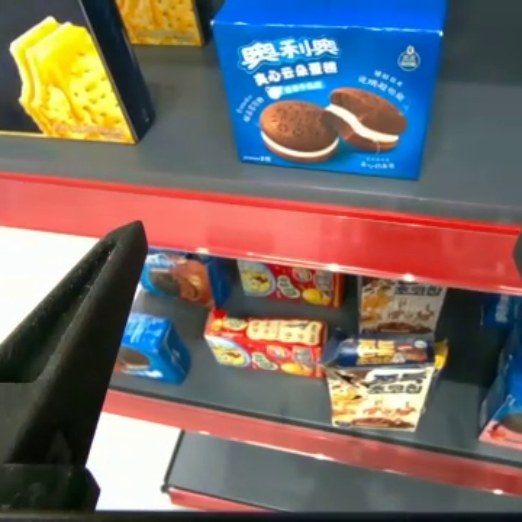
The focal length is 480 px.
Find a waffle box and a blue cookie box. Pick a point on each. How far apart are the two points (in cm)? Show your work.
Waffle box: pixel (18, 67), depth ~ 26.1 cm
Blue cookie box: pixel (366, 29), depth ~ 19.3 cm
Offset across the image ~ 18.3 cm
Depth offset = 26.1 - 19.3 = 6.8 cm
Straight-line distance = sqrt(offset across the image**2 + depth offset**2) = sqrt(18.3**2 + 6.8**2) = 19.5 cm
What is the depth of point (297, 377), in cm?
60.6
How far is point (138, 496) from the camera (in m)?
0.975
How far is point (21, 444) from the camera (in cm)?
6.9
